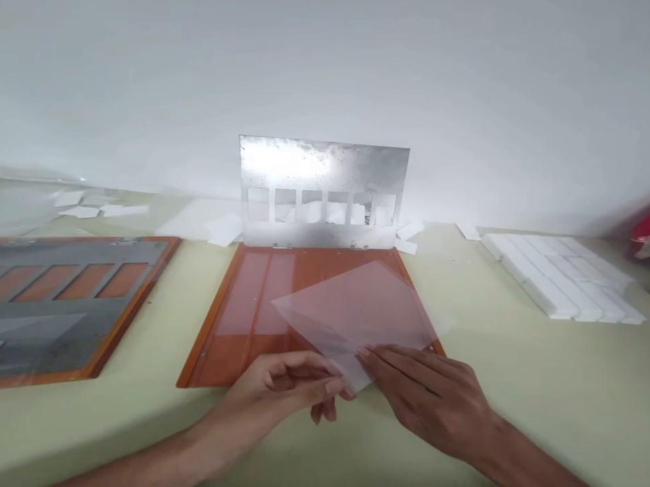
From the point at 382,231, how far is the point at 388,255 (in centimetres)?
6.4

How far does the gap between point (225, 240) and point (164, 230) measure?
0.132 meters

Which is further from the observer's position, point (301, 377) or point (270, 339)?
point (270, 339)

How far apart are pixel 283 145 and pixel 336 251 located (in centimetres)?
25.8

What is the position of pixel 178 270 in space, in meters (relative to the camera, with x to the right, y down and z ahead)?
(-0.239, 0.059, 0.355)

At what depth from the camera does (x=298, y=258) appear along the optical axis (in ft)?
1.273

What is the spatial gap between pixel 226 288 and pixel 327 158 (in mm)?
320

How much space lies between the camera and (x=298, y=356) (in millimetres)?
216

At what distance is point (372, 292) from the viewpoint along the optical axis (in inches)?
13.12

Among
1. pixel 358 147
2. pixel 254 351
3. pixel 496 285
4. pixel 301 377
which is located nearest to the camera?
pixel 301 377

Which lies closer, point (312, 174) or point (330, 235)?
point (312, 174)

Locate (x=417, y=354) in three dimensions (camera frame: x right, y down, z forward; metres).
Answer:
(0.093, 0.148, 0.213)

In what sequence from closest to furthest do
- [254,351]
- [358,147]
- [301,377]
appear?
1. [301,377]
2. [254,351]
3. [358,147]

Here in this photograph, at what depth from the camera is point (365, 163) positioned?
365mm

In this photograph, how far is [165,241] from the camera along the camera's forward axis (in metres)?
0.391

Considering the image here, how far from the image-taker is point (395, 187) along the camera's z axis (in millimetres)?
382

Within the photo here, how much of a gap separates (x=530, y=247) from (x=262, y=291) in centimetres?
56.5

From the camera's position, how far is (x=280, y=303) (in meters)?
0.309

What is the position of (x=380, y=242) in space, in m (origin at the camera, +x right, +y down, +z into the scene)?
(0.110, -0.002, 0.418)

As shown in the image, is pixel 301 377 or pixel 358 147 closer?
pixel 301 377

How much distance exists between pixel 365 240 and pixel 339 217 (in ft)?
0.263

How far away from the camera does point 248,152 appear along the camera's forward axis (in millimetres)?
344

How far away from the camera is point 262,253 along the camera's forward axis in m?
0.392
